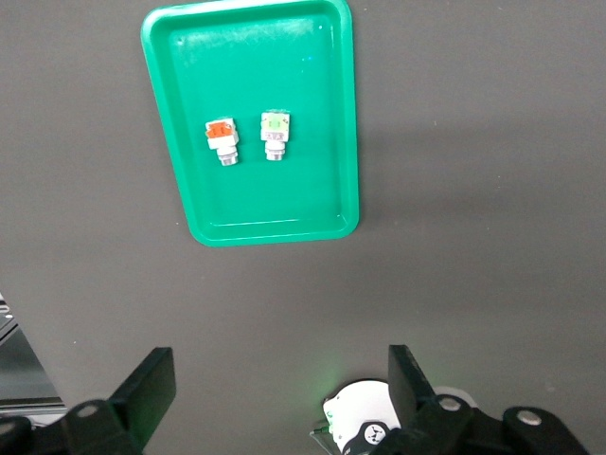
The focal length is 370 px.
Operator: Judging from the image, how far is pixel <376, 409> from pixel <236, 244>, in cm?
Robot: 41.7 centimeters
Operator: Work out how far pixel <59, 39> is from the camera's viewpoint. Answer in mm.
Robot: 491 millimeters
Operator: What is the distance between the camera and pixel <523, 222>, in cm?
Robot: 58.1 centimeters
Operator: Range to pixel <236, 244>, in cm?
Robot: 58.9 centimeters
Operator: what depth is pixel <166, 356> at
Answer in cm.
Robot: 14.3 centimeters
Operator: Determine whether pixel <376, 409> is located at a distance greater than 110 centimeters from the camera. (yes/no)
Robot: no
